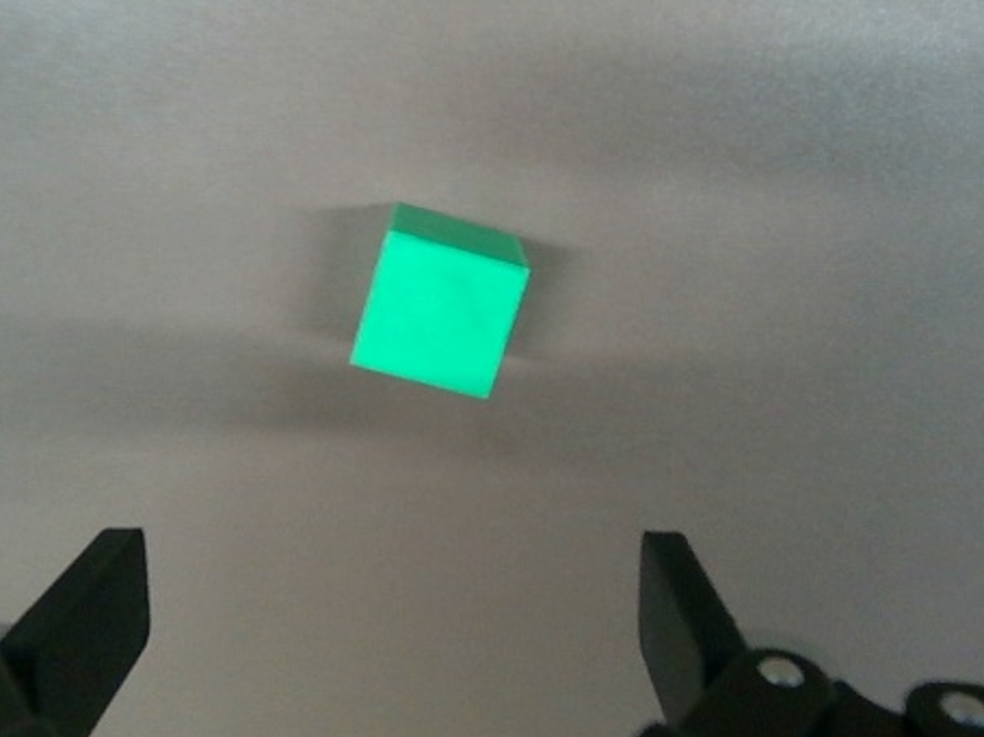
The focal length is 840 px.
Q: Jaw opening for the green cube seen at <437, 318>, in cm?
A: 3.7 cm
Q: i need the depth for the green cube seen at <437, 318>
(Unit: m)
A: 0.213 m
